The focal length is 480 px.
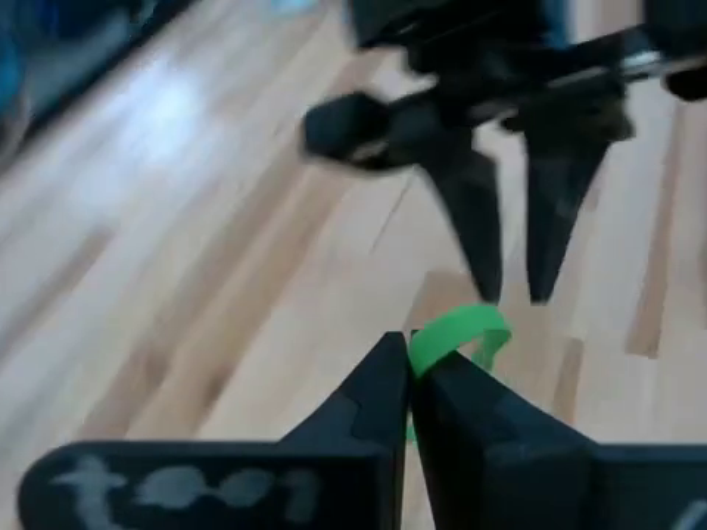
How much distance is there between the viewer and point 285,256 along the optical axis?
1.132 feet

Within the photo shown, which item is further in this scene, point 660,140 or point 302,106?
point 302,106

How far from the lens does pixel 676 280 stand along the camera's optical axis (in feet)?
0.860

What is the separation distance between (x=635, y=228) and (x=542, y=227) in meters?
0.155

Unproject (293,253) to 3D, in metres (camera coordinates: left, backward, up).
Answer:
(0.042, -0.345, 0.008)

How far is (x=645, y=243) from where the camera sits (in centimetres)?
28.2

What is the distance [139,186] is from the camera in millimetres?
445

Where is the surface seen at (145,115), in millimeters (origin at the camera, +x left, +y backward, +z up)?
(227, -526, 163)

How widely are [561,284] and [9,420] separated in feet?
1.179

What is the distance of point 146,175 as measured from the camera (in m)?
0.453

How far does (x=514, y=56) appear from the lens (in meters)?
0.172

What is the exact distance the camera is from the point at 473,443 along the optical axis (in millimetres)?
63

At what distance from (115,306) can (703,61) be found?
1.204 ft

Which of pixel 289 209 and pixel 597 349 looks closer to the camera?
pixel 597 349

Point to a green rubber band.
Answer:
(463,331)

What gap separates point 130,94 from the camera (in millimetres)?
568

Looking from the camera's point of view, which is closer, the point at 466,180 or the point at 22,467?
the point at 466,180

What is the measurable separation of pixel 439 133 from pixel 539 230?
0.176 ft
